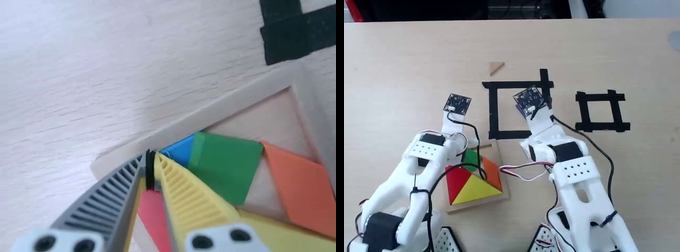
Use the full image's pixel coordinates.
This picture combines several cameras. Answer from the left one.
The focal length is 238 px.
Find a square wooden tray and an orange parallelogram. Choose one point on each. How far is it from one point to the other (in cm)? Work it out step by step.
Square wooden tray: at (210, 113), depth ≈ 12.6 cm
Orange parallelogram: at (298, 188), depth ≈ 13.0 cm
Offset in the image plane ≈ 6.3 cm
Depth offset = 13.0 - 12.6 = 0.4 cm
Distance = √(offset in the image plane² + depth offset²) = √(6.3² + 0.4²) = 6.3 cm
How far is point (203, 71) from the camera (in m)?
0.122
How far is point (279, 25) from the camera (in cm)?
11.7
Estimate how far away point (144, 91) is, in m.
0.125
